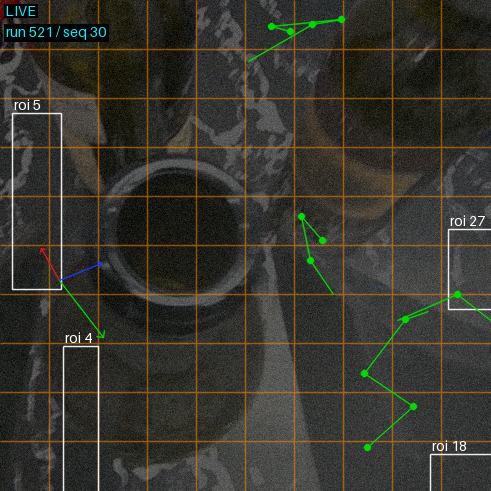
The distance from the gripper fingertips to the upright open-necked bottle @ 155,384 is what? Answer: 41 mm
